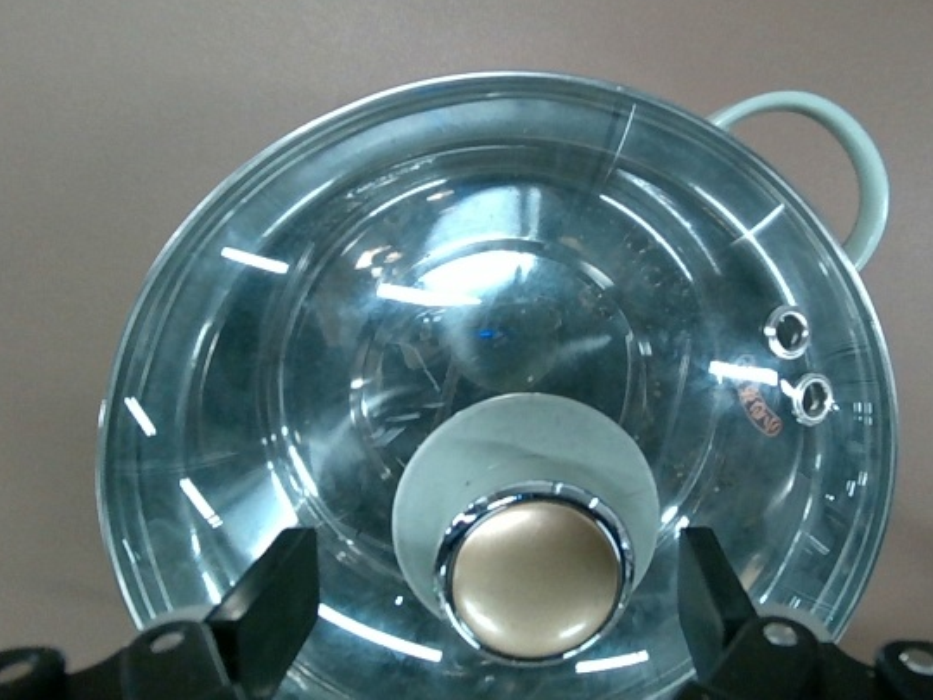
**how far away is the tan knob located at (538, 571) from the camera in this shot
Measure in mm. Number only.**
142

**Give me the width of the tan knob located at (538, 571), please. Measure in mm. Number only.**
36

